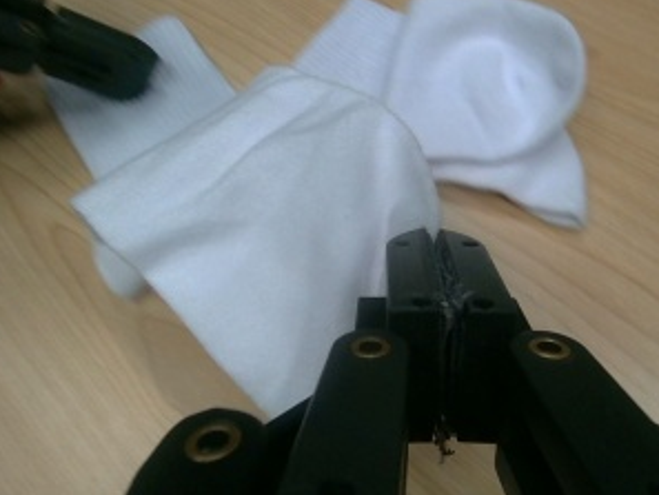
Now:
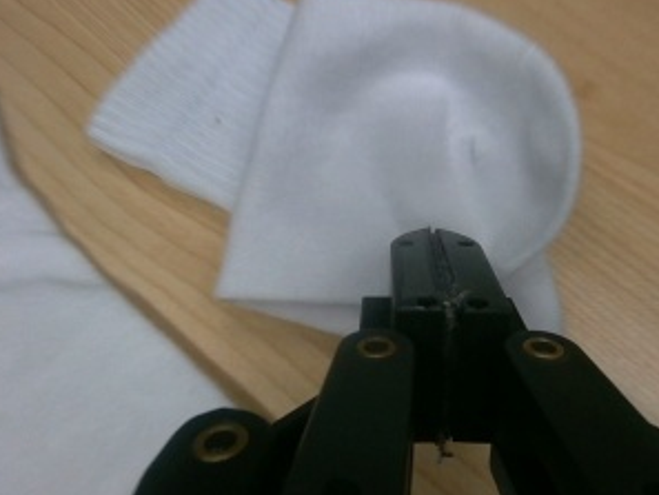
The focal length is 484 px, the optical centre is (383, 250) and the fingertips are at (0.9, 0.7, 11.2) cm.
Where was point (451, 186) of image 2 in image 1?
[507, 99]
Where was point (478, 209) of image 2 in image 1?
[524, 112]
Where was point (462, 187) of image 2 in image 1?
[514, 100]
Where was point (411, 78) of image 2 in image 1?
[478, 41]
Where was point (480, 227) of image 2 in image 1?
[524, 120]
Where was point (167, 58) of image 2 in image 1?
[327, 41]
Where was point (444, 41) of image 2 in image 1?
[499, 16]
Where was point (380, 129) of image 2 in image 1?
[461, 71]
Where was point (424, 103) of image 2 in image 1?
[487, 54]
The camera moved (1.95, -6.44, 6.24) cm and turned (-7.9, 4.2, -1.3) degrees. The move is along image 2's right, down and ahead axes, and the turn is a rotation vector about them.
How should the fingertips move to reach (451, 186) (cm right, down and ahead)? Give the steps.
Same point in image 1: (507, 99)
Lens distortion: small
Corrected for the turn = (507, 99) rotated by (7.9, -4.2, 1.3) degrees = (480, 28)
Parallax in y = 28 - 186 = -158 px
Pixels from centre = 28 - 250 = -222 px
Depth = (focal length * move down - pixels from centre * move ahead) / parallax = (484 * (-6.44) - (-222) * 6.24) / (-158) = (-3116.96 - (-1385.28)) / (-158) = -1731.68 / (-158) = 11.0 cm
Right of the camera = (x - centre x) * depth / focal length = (451 - 383) * 11.0 / 484 = 1.5 cm
Down from the camera = (y - centre y) * depth / focal length = (186 - 250) * 11.0 / 484 = -1.5 cm
Offset = (right, down, depth) - fingertips = (1.5, -1.5, 11.0) - (0.9, 0.7, 11.2) = (0.6, -2.2, -0.2) cm
Between the fingers? no
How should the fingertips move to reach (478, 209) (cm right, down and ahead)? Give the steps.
Same point in image 1: (524, 112)
Lens distortion: small
Corrected for the turn = (524, 112) rotated by (7.9, -4.2, 1.3) degrees = (496, 43)
Parallax in y = 43 - 209 = -166 px
Pixels from centre = 43 - 250 = -207 px
Depth = (focal length * move down - pixels from centre * move ahead) / parallax = (484 * (-6.44) - (-207) * 6.24) / (-166) = (-3116.96 - (-1291.68)) / (-166) = -1825.28 / (-166) = 11.0 cm
Right of the camera = (x - centre x) * depth / focal length = (478 - 383) * 11.0 / 484 = 2.2 cm
Down from the camera = (y - centre y) * depth / focal length = (209 - 250) * 11.0 / 484 = -0.9 cm
Offset = (right, down, depth) - fingertips = (2.2, -0.9, 11.0) - (0.9, 0.7, 11.2) = (1.3, -1.6, -0.2) cm
Between the fingers? maybe
